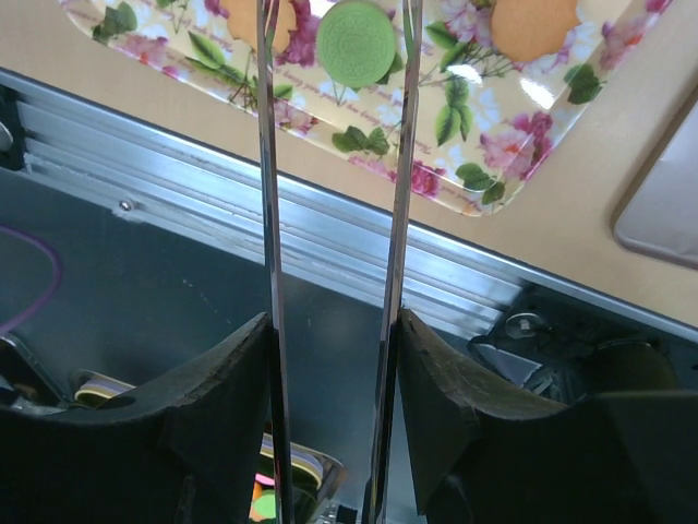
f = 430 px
Q1. How far back from the lens is point (31, 374)?
(1) 21 in (2) 42 in
A1. (1)

Q2. Which has more distance from the camera: point (308, 409) or the green cookie at pixel (357, 44)?
(1) the green cookie at pixel (357, 44) (2) point (308, 409)
A2. (2)

Q3. closer one? point (491, 92) / point (11, 110)
(1) point (11, 110) (2) point (491, 92)
A3. (2)

Q4. i need the depth for point (370, 296)
(1) 14 in (2) 7 in
A4. (1)

Q5. What is the distance between the camera and point (21, 123)?
(1) 20 in (2) 12 in (3) 8 in (4) 33 in
A5. (2)

Q6. Work out how far point (363, 390) is from the camera's viewpoint.
(1) 6 in (2) 12 in (3) 9 in (4) 17 in
A6. (4)

